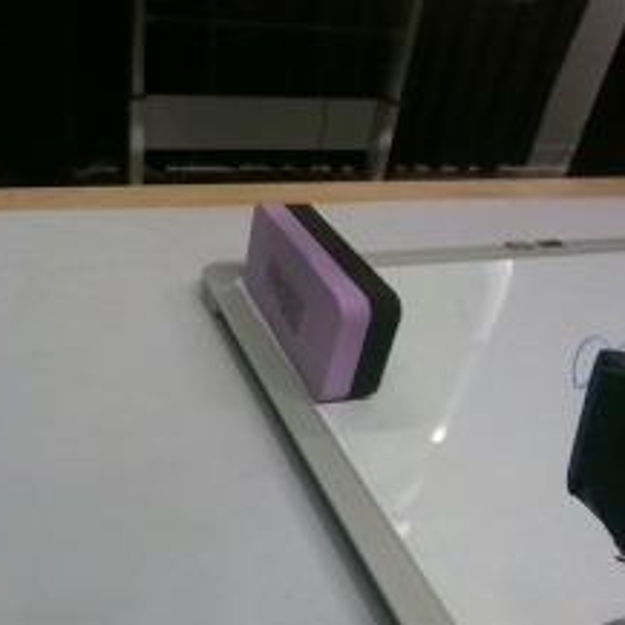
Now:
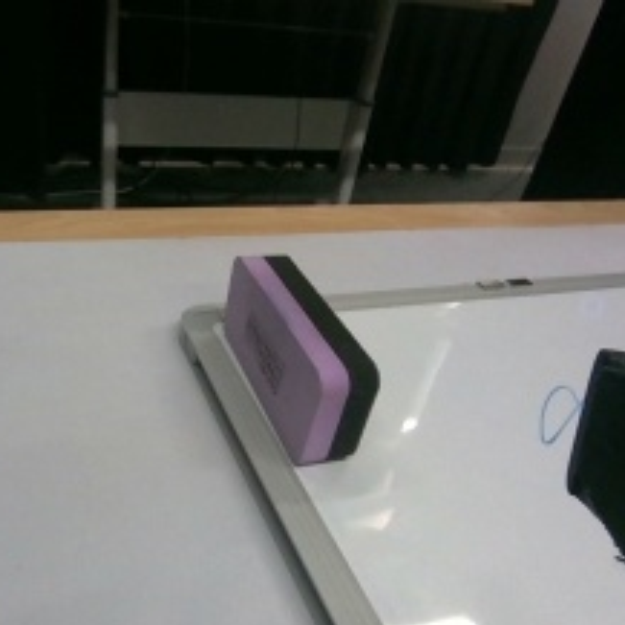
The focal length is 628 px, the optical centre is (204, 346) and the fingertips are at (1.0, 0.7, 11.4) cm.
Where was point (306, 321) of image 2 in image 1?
[327, 257]
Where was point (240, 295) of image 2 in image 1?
[260, 241]
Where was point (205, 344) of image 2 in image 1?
[226, 296]
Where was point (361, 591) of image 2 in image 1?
[387, 522]
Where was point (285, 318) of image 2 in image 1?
[305, 254]
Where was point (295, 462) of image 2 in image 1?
[315, 398]
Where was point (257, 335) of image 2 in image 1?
[278, 278]
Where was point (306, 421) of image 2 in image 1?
[326, 353]
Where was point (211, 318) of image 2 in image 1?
[232, 272]
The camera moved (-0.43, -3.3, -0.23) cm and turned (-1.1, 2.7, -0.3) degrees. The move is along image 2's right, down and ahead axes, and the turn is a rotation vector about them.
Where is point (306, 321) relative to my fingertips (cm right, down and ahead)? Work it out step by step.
Match in image 1: (327, 257)
Lens distortion: small
With the camera's turn undone = (327, 257) rotated by (1.1, -2.7, 0.3) degrees = (297, 246)
Parallax in y = 246 − 321 = -75 px
Pixels from centre = 246 − 346 = -100 px
Depth = (focal length × move down − pixels from centre × move ahead) ÷ parallax = (628 × (-3.3) − (-100) × (-0.23)) ÷ (-75) = (-2072.4 − 23) ÷ (-75) = -2095.4 ÷ (-75) = 27.9 cm
Right of the camera = (x − centre x) × depth ÷ focal length = (306 − 204) × 27.9 ÷ 628 = 4.5 cm
Down from the camera = (y − centre y) × depth ÷ focal length = (321 − 346) × 27.9 ÷ 628 = -1.1 cm
From the fingertips = (right, down, depth) − fingertips = (4.5, -1.1, 27.9) − (1.0, 0.7, 11.4) = (3.5, -1.8, 16.5) cm
If I closed now, would that point be between the fingertips? no
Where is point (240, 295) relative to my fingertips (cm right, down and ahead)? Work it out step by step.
Match in image 1: (260, 241)
Lens distortion: small
With the camera's turn undone = (260, 241) rotated by (1.1, -2.7, 0.3) degrees = (231, 229)
Parallax in y = 229 − 295 = -66 px
Pixels from centre = 229 − 346 = -117 px
Depth = (focal length × move down − pixels from centre × move ahead) ÷ parallax = (628 × (-3.3) − (-117) × (-0.23)) ÷ (-66) = (-2072.4 − 26.91) ÷ (-66) = -2099.31 ÷ (-66) = 31.8 cm
Right of the camera = (x − centre x) × depth ÷ focal length = (240 − 204) × 31.8 ÷ 628 = 1.8 cm
Down from the camera = (y − centre y) × depth ÷ focal length = (295 − 346) × 31.8 ÷ 628 = -2.6 cm
From the fingertips = (right, down, depth) − fingertips = (1.8, -2.6, 31.8) − (1.0, 0.7, 11.4) = (0.8, -3.3, 20.4) cm
If I closed now, would that point be between the fingertips? no
